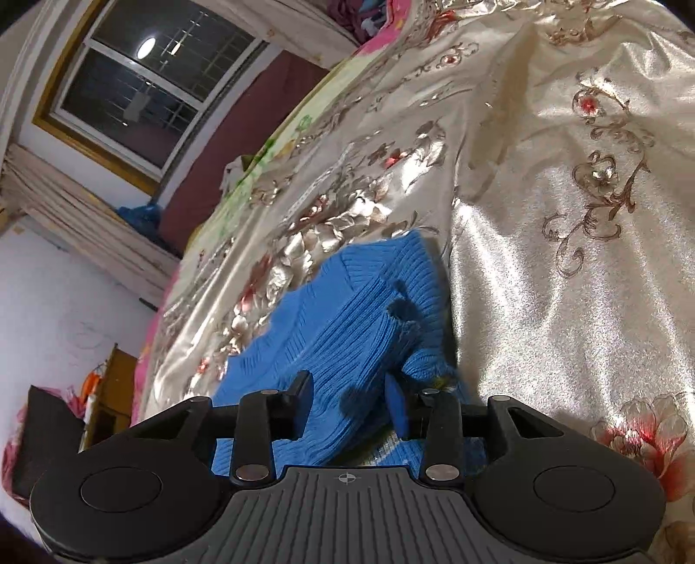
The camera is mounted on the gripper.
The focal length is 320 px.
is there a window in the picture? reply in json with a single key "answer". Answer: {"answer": "yes"}
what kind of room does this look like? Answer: a bedroom
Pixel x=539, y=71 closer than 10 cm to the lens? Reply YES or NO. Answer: NO
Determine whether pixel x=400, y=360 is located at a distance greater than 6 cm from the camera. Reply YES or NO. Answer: YES
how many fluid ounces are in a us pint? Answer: there are 16 us fluid ounces in a us pint.
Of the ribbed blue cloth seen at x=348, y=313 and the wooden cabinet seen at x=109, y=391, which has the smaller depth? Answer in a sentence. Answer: The nearer one is the ribbed blue cloth.
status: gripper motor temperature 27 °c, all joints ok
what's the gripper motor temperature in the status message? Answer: 27 °c
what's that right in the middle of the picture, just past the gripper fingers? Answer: it's a bunched-up piece of blue ribbed knit fabric.
